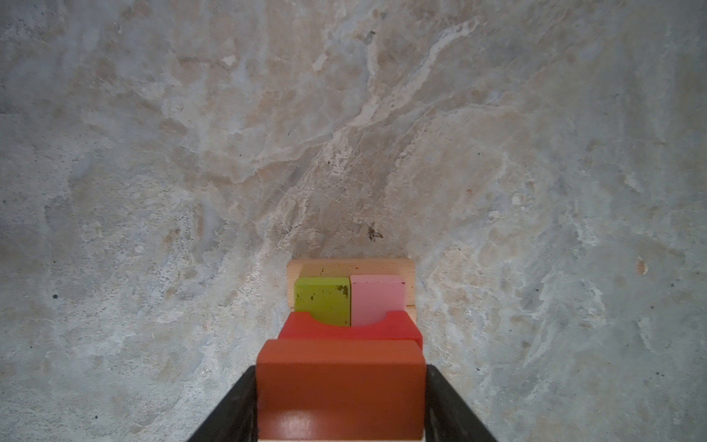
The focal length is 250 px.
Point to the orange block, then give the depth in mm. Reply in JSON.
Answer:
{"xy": [341, 378], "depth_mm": 83}

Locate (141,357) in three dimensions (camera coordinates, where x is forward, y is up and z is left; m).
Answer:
(0.163, -0.074, 0.132)

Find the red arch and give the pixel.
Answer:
(352,329)

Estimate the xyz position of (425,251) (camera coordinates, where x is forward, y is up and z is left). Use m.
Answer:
(0.159, -0.008, -0.054)

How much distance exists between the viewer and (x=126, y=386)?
0.540 feet

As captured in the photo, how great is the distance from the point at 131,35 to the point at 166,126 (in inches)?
2.05

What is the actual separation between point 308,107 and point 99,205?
0.142 m

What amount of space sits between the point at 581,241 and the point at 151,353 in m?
0.288

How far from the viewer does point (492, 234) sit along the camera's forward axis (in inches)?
6.22

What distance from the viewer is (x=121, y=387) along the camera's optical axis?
0.165 meters

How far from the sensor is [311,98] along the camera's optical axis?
0.150 m

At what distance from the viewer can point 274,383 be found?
0.272 ft

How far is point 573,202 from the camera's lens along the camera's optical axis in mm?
157

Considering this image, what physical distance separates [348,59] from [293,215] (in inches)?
3.71

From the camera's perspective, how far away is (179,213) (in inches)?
6.12

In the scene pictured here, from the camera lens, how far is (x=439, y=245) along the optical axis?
15.8cm
